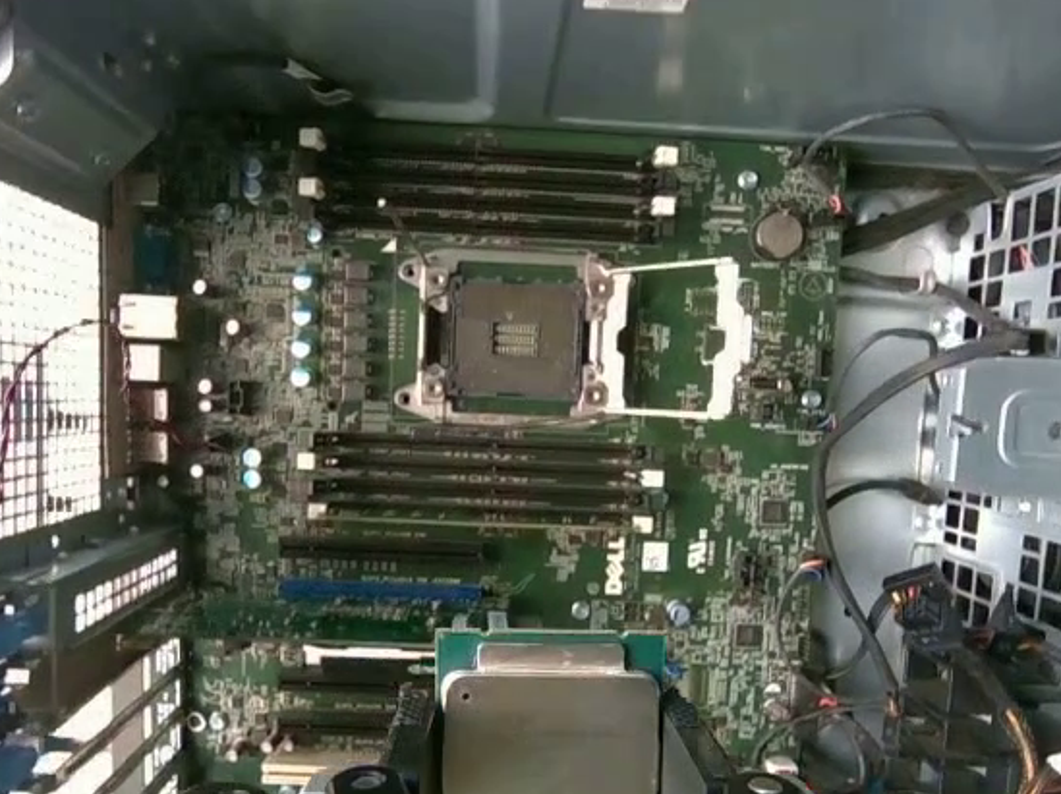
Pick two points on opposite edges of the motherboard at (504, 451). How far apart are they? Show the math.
Actual size ≈ 28.4 cm
Opposite edges: (174, 451), (810, 451)
Apparent size = 810 - 174 = 636 px
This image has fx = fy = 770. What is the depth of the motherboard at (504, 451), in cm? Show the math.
Distance from the camera = focal length × actual size / apparent size = 770 × 28.4 / 636 = 34.4 cm
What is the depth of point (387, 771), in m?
0.109
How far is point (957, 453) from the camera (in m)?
0.266
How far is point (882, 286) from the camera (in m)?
0.357
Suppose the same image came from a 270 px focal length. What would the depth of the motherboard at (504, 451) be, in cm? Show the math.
Distance from the camera = focal length × actual size / apparent size = 270 × 28.4 / 636 = 12.1 cm
